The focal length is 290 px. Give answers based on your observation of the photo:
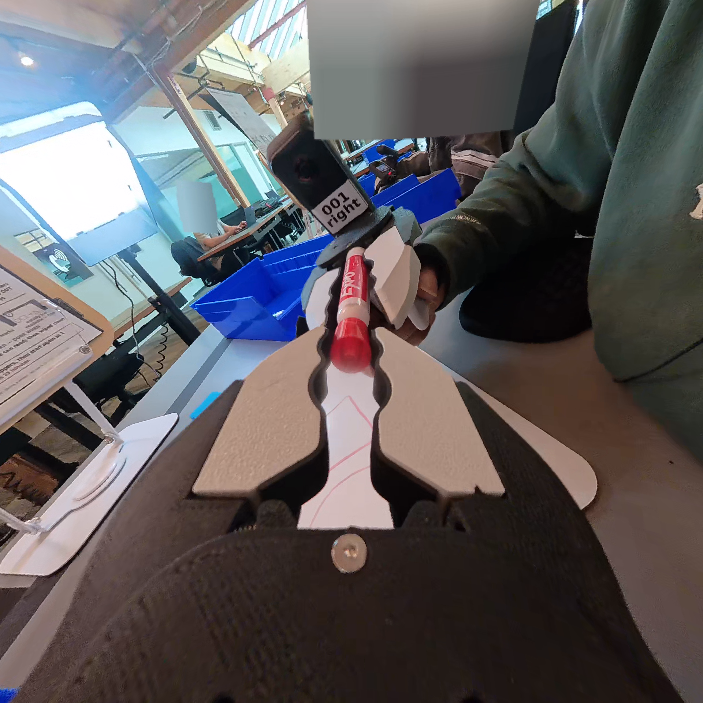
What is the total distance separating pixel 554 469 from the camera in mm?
186

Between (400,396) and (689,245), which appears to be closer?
(400,396)

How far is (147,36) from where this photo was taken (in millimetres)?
3787

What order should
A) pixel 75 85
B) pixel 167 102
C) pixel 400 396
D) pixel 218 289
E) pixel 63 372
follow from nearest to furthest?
pixel 400 396 < pixel 63 372 < pixel 218 289 < pixel 75 85 < pixel 167 102

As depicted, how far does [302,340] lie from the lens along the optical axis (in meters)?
0.12

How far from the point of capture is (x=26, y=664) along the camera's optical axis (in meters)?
0.25

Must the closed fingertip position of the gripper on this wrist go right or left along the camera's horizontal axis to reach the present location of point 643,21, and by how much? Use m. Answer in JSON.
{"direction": "right", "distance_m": 0.183}

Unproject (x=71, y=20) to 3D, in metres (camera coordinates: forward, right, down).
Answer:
(3.142, -2.978, -3.524)

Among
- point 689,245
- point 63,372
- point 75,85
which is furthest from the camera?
point 75,85

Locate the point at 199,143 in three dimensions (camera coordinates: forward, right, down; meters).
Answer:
(4.783, -2.467, -3.376)

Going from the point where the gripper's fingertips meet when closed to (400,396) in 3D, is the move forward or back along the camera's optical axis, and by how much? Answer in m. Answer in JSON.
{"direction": "back", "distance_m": 0.056}

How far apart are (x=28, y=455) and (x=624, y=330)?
2.22 metres

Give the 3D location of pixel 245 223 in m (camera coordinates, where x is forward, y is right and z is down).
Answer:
(3.819, -1.372, -1.661)

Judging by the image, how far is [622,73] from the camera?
0.20m

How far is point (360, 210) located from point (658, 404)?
243mm

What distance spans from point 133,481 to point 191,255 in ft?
13.63

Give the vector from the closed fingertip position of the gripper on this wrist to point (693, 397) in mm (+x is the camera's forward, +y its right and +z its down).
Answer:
(10, 180, 33)

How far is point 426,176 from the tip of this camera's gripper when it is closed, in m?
0.95

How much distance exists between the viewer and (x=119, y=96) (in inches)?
162.30

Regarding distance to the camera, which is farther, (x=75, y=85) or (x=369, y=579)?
(x=75, y=85)

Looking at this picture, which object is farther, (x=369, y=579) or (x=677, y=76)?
(x=677, y=76)

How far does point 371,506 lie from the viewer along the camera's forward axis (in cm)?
22.1

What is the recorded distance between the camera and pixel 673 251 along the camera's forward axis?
163 millimetres

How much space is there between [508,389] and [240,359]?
46.1 centimetres

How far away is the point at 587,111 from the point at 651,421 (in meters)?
0.25

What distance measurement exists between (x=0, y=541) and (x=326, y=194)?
313.2 centimetres

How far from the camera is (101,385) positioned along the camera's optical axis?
1.99 meters
